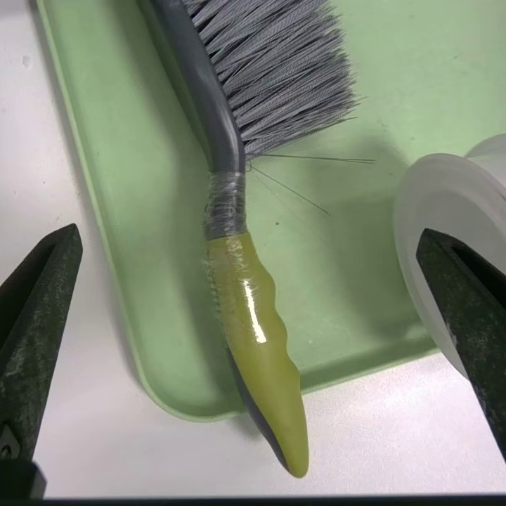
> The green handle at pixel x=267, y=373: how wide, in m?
Somewhere near 0.024 m.
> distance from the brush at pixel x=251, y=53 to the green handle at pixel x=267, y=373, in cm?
It comes to 13.8 cm.
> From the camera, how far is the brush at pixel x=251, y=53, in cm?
I'd estimate 19.4 cm.
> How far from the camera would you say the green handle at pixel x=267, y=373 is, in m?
It's about 0.196 m away.
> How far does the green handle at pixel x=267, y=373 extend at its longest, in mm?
It's 110 mm long.
